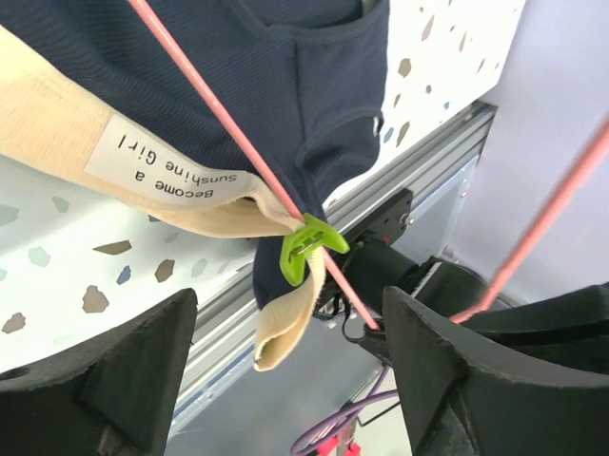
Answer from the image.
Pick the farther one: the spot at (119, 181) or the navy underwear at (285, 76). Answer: navy underwear at (285, 76)
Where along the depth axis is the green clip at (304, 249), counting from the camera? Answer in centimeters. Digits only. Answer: 15.3
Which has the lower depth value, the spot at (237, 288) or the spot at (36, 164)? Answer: spot at (36, 164)
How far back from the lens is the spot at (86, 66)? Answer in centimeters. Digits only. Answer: 13.4
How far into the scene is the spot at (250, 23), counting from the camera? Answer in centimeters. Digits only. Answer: 16.9
